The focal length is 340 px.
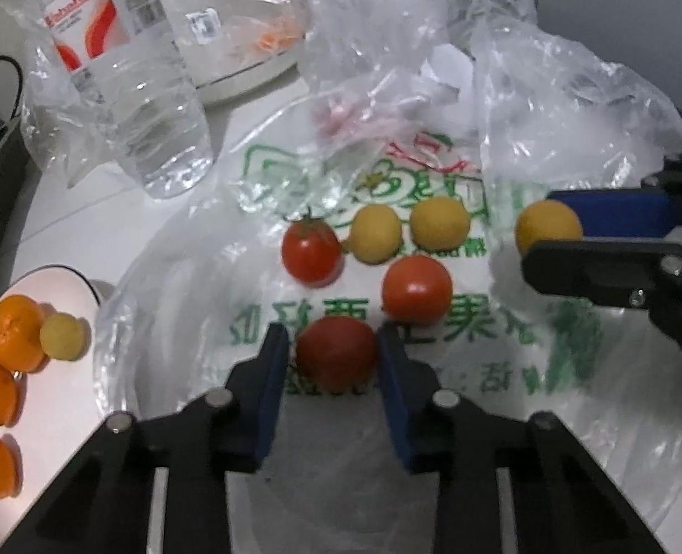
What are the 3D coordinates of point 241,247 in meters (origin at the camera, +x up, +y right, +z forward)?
(0.013, -0.045, 0.147)

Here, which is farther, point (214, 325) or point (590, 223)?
point (214, 325)

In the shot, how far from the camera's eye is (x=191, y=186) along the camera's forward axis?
0.676 ft

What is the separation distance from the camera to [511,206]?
158mm

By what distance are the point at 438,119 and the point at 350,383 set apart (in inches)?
4.97

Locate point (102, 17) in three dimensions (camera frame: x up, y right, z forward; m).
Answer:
(0.126, -0.118, 0.098)

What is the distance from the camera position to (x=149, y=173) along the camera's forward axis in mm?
186

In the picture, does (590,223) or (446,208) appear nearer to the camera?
(590,223)

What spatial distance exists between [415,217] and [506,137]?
73 mm

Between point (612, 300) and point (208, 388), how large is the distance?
142 millimetres

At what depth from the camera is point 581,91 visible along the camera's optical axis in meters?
0.140

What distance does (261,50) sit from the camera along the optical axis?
8.93 inches

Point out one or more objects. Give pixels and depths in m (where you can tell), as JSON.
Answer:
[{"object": "red tomato", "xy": [336, 359], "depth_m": 0.108}, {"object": "white plate", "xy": [55, 280], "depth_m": 0.141}, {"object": "printed plastic bag", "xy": [470, 336], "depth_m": 0.129}, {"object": "yellow fruit", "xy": [546, 226], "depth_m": 0.094}, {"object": "stemmed tomato", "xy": [311, 252], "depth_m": 0.134}, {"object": "water bottle", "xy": [122, 59]}]

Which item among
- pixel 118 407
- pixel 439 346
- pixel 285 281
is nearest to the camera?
pixel 118 407

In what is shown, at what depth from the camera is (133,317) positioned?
0.093 meters

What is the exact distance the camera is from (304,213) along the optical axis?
15.7cm

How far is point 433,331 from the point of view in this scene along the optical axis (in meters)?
0.132

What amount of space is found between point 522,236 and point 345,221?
90mm
